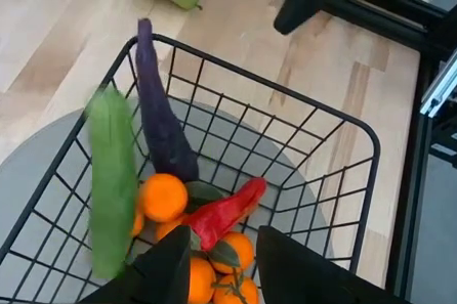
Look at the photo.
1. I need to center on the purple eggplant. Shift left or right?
Left
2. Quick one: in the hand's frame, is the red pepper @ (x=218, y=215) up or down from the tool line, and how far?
72 millimetres down
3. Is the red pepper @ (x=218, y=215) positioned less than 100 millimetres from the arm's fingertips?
No
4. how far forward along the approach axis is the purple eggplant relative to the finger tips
About 221 millimetres
